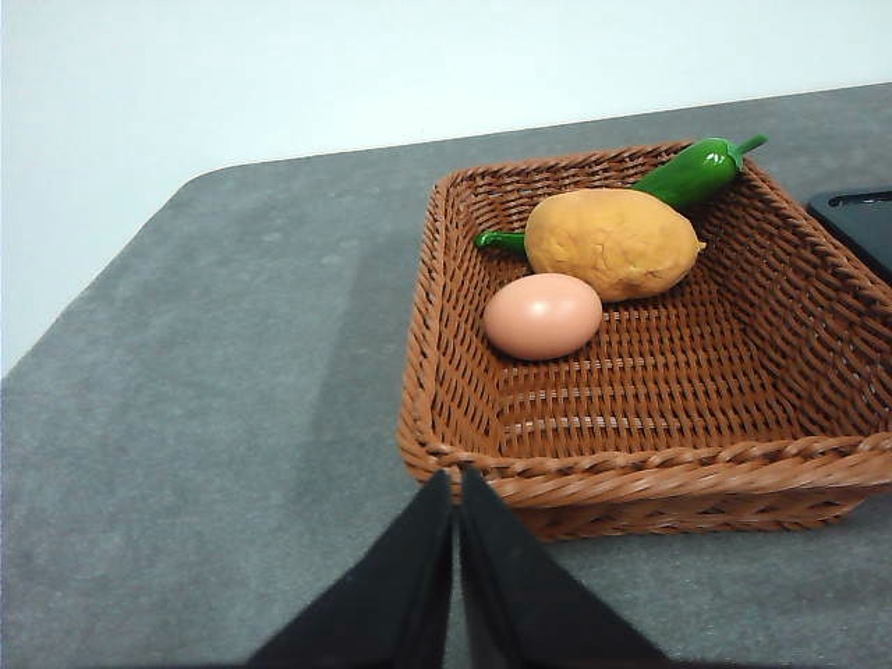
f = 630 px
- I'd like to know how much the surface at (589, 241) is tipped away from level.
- 58°
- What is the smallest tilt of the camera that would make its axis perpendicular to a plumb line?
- 33°
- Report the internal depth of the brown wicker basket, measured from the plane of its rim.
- 0.05 m
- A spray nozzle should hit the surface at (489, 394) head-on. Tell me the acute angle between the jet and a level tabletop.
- 27°
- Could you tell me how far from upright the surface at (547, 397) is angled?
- 89°
